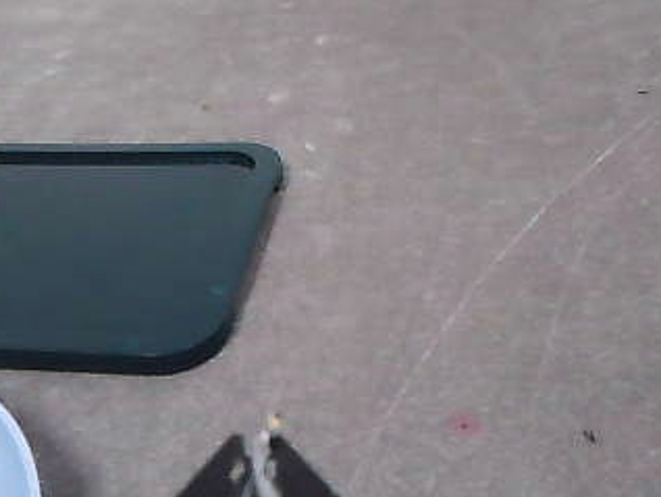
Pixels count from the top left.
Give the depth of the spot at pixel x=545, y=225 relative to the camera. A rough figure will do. 39 cm
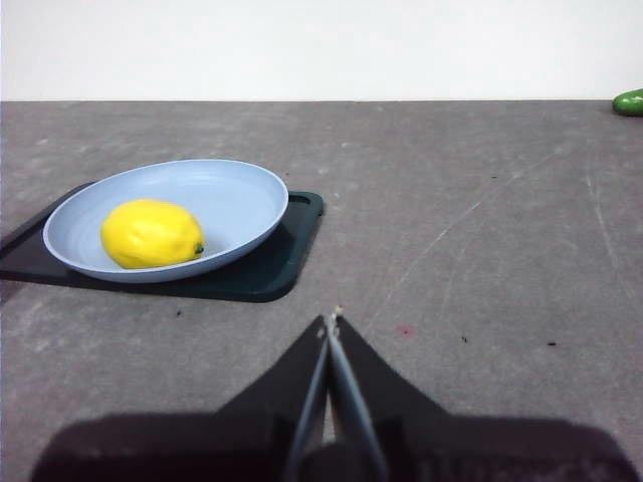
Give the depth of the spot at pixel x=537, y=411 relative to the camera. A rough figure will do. 24 cm
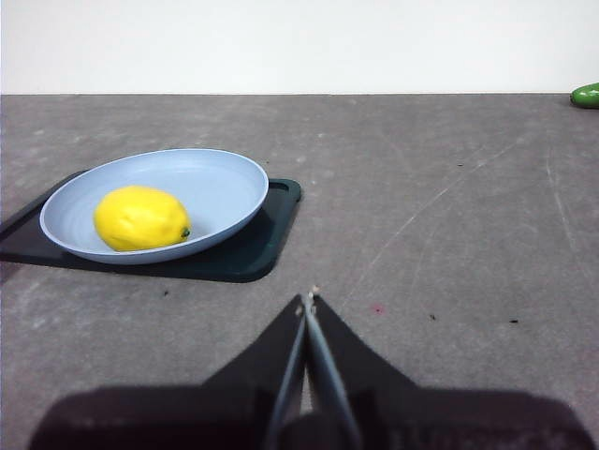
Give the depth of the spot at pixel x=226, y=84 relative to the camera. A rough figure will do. 76 cm
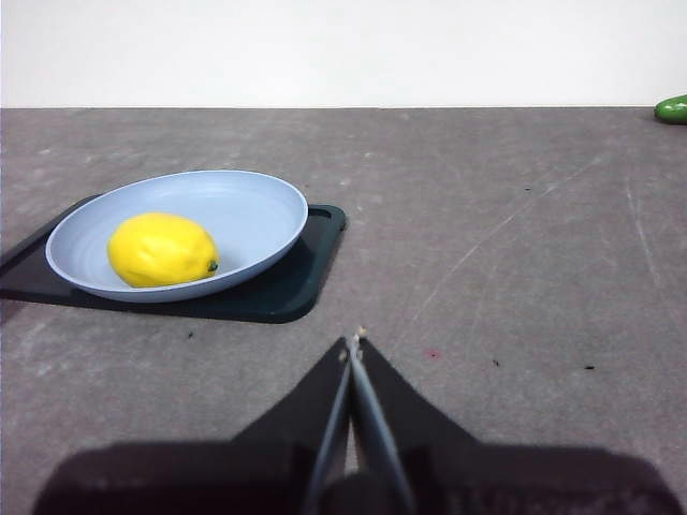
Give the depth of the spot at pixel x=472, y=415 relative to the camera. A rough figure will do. 26 cm
